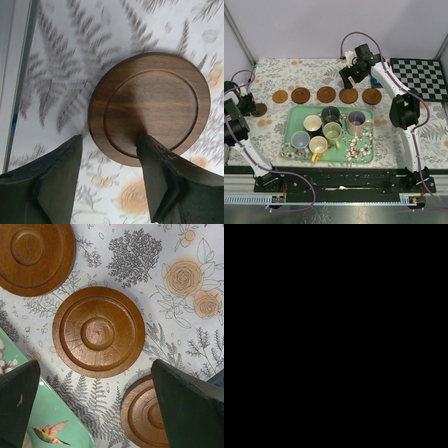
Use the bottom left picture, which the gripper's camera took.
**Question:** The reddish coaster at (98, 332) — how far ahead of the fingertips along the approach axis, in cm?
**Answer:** 8

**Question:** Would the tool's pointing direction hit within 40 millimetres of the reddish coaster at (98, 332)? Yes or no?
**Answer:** No

